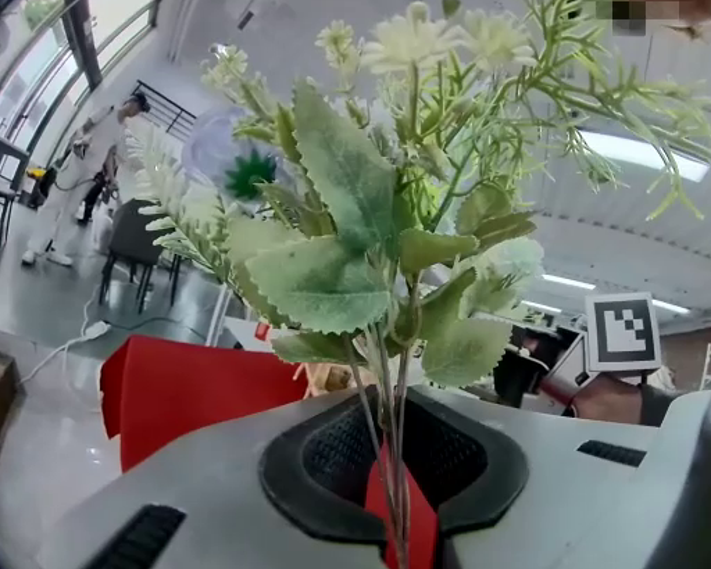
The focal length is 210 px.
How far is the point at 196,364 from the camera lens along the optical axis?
0.396 metres

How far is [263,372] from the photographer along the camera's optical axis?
19.40 inches

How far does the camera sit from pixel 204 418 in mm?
266

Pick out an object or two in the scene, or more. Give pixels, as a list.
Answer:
- stems (396, 485)

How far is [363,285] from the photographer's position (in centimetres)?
9.3

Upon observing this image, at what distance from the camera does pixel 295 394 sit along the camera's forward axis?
444 millimetres

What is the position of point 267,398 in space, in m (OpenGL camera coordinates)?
(-0.185, -0.233, -0.391)

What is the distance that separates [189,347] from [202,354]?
0.041 meters

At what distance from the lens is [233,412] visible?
1.018 ft

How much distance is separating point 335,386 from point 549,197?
294.0 centimetres

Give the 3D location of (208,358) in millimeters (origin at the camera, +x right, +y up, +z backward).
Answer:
(-353, -175, -443)

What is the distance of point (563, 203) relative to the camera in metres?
1.696

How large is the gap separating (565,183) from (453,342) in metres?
2.782

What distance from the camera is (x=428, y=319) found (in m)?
0.103
